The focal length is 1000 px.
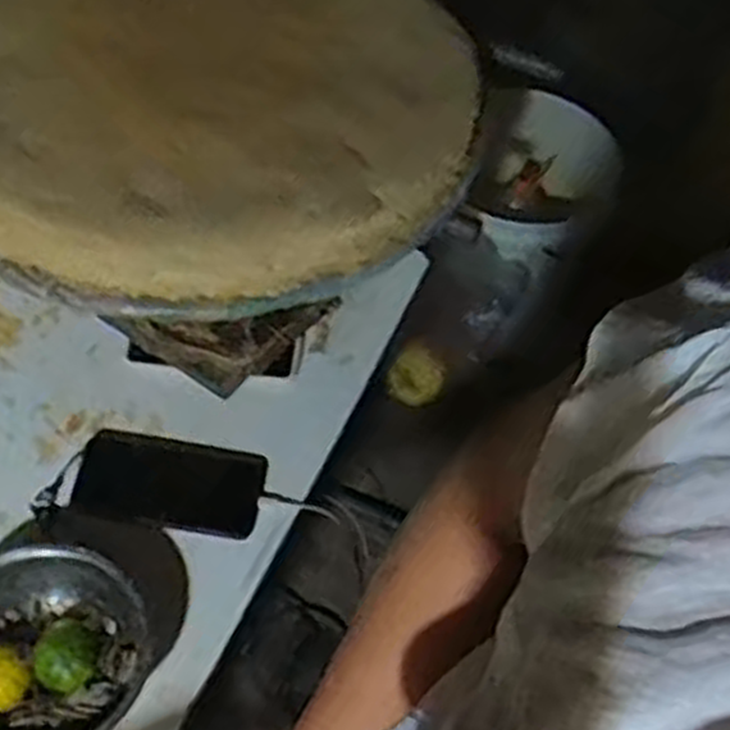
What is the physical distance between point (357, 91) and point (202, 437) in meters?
0.453

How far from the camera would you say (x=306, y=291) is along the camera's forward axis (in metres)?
0.996

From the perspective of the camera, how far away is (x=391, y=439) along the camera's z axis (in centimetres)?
150.2

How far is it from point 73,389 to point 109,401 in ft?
0.118

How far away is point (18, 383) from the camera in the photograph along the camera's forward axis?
36.84 inches

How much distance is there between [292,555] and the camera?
158.3 cm

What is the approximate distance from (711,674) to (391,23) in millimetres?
1020

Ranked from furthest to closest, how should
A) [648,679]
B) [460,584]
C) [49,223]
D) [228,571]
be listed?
[49,223], [228,571], [460,584], [648,679]

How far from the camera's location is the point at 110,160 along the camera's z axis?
3.304 ft

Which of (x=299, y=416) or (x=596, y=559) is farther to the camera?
(x=299, y=416)

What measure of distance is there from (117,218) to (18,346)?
156 mm

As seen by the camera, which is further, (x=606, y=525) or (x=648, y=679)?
(x=606, y=525)

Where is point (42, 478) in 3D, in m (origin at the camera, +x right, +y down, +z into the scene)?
(-0.287, 0.101, 0.883)

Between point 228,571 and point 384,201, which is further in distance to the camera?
point 384,201

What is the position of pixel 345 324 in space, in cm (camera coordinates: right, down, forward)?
(-2.0, -4.0, 100.8)

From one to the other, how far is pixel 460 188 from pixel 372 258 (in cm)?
15.3

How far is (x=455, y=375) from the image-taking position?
4.375 ft

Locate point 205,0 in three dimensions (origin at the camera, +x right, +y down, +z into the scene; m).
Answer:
(-0.181, -0.411, 1.154)

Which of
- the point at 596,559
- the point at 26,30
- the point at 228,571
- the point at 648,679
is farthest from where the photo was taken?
the point at 26,30

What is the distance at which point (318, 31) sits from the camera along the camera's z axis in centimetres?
113.2

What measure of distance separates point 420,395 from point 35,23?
2.095ft

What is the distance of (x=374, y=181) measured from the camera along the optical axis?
1016 millimetres

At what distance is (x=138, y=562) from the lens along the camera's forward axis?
2.729ft
